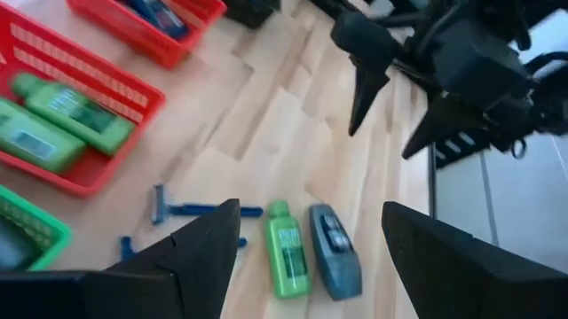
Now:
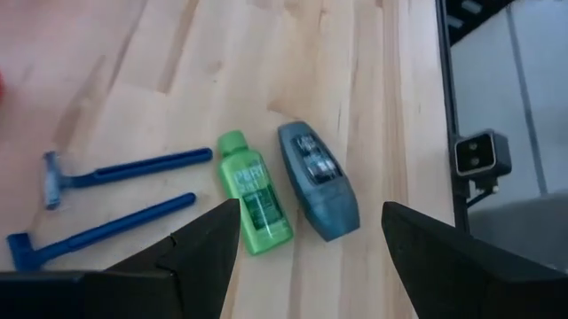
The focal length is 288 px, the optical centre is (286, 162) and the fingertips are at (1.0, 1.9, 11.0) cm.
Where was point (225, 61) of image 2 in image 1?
[281, 148]
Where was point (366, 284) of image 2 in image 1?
out of view
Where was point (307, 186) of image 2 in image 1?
[328, 253]
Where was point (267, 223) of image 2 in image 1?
[296, 274]
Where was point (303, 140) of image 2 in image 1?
[328, 218]
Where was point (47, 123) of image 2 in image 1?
[159, 164]
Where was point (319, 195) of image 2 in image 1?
[335, 261]
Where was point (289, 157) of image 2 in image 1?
[317, 228]
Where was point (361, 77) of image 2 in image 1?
[370, 182]
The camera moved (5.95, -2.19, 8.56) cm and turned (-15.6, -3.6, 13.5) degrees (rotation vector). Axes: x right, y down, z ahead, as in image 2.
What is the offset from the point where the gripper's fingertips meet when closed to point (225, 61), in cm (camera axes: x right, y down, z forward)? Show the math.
In image 1: (281, 148)
Lens distortion: small
Without the rotation = (281, 148) rotated by (15.6, 3.6, -13.5) degrees = (286, 66)
Parallax in x = 286 - 225 = 61 px
Pixels from centre = 286 - 286 = 0 px
Depth = (focal length × move right - pixels from centre × move ahead) / parallax = (288 × 5.95 - 0 × 8.56) / 61 = (1713.6 - 0) / 61 = 1713.6 / 61 = 28.1 cm
Right of the camera = (x - centre x) × depth / focal length = (225 - 286) × 28.1 / 288 = -6.0 cm
Down from the camera = (y - centre y) × depth / focal length = (61 - 162) × 28.1 / 288 = -9.9 cm
From the fingertips = (right, down, depth) - fingertips = (-6.0, -9.9, 28.1) - (1.0, 1.9, 11.0) = (-7.0, -11.8, 17.1) cm
Between the fingers? no
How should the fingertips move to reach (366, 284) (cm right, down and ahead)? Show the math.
In image 1: out of view, so can't triangulate
Estimated depth ≈ 26.0 cm
Right of the camera ≈ 7.3 cm
Down from the camera ≈ 11.2 cm
From the fingertips = (right, down, depth) - fingertips = (7.3, 11.2, 26.0) - (1.0, 1.9, 11.0) = (6.3, 9.3, 15.0) cm
Between the fingers? no
